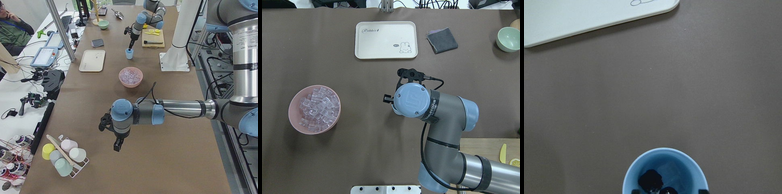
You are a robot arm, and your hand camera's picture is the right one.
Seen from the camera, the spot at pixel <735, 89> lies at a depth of 10.8 inches.
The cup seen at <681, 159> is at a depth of 7.8 inches.
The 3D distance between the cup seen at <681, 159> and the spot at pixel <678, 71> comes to 5.5 inches.
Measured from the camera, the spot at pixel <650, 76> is 11.4 inches away.
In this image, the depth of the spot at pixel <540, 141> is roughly 10.8 inches.
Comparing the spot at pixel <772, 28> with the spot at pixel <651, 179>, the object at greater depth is the spot at pixel <772, 28>.
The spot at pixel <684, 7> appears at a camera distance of 12.7 inches.
